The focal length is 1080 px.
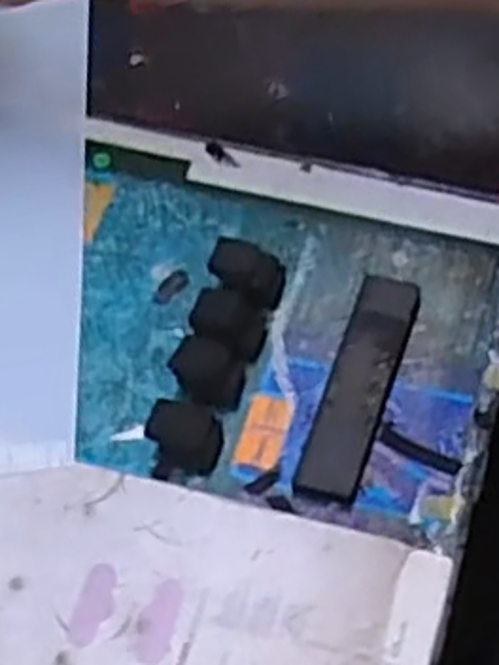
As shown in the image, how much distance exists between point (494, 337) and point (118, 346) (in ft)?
0.59

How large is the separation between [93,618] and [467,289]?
23.4 centimetres

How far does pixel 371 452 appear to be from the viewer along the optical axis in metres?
0.48

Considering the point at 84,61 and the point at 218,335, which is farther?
the point at 84,61

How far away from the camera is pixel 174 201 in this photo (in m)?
0.57

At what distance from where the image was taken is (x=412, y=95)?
1.884ft

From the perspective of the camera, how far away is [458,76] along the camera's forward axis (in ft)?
1.91

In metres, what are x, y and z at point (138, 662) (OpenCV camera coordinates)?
(-0.046, 0.136, 0.436)

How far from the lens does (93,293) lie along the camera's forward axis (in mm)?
539

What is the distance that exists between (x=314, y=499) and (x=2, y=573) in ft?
0.46

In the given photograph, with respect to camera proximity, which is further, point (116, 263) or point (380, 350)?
point (116, 263)

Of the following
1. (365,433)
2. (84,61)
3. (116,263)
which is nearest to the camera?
(365,433)

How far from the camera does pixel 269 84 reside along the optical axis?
0.59m

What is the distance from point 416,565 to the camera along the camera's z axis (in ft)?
1.46

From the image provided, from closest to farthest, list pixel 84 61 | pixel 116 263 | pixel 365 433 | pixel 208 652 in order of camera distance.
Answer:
pixel 208 652, pixel 365 433, pixel 116 263, pixel 84 61

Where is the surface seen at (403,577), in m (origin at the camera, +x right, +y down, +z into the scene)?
(0.065, 0.103, 0.443)

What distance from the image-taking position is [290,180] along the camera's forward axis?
0.57 metres

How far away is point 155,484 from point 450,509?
0.426ft

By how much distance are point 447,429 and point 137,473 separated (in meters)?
0.14

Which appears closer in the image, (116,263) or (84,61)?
(116,263)

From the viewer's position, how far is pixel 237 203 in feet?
1.85

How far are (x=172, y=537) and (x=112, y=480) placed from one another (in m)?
0.04

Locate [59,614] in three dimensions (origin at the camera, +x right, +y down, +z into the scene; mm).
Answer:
(-81, 119, 450)
